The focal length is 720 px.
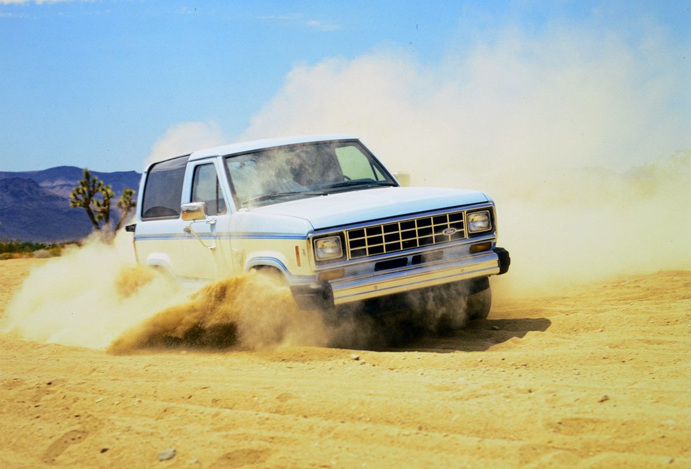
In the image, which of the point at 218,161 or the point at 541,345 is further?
the point at 218,161

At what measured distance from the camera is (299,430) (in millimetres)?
3789

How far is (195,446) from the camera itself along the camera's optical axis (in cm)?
369

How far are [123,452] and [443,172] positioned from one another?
45.4 feet

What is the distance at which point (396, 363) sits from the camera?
5.16 meters

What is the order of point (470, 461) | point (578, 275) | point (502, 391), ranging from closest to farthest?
point (470, 461)
point (502, 391)
point (578, 275)

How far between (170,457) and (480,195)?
358 cm

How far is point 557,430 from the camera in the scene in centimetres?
348

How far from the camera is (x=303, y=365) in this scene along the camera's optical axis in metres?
5.32

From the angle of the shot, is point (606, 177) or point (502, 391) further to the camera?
point (606, 177)

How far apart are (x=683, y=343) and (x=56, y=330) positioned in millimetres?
6907

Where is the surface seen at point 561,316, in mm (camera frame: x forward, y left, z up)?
(6500, -1935, -736)

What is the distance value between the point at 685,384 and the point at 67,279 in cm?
930

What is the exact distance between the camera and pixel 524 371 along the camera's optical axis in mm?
4781

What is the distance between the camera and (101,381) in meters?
5.31

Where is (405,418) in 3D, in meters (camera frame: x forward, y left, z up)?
(3.83, -0.31, -0.97)

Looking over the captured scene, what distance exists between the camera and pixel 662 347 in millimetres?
5164

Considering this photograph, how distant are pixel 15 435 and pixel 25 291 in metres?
7.65

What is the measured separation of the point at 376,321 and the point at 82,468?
3227 millimetres

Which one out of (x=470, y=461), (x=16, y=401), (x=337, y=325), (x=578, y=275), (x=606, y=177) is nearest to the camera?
(x=470, y=461)

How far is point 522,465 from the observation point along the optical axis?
3.12 m

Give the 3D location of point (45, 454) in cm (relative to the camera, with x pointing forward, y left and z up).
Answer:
(388, 161, -118)

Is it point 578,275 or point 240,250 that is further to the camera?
point 578,275
